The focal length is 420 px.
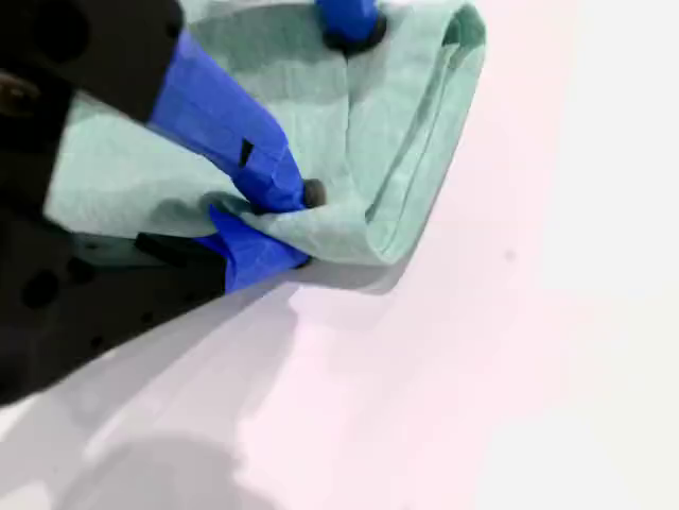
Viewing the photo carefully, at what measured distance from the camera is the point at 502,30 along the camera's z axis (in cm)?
17.3

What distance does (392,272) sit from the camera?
5.87 inches

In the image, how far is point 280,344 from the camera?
0.490 feet
